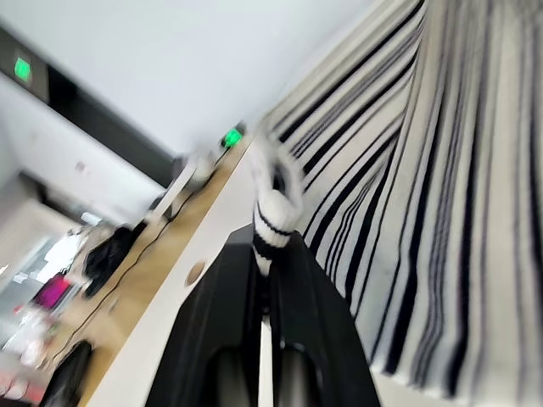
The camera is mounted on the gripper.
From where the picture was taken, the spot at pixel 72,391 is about forty-three centimetres away.
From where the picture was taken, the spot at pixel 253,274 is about seven centimetres away.
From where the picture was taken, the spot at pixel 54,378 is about fifty centimetres away.
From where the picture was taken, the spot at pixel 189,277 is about forty centimetres away.
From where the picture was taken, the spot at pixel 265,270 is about seven centimetres away.
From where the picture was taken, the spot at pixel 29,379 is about fifty-five centimetres away.
